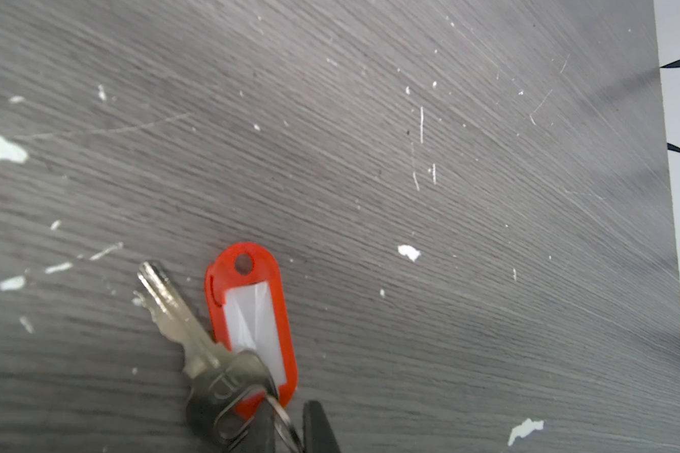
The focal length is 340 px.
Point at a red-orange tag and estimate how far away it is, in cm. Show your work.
Pixel: (243, 289)
Opposite edges: (214, 333), (288, 320)
Size in the image = sqrt((288 - 214)^2 + (333 - 320)^2) = 75 px
Real size: about 2.2 cm
Distance = focal length * real size / size in the image = 340 * 2.2 / 75 = 10.0 cm
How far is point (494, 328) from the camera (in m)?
0.162
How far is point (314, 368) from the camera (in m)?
0.110
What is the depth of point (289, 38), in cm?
12.2
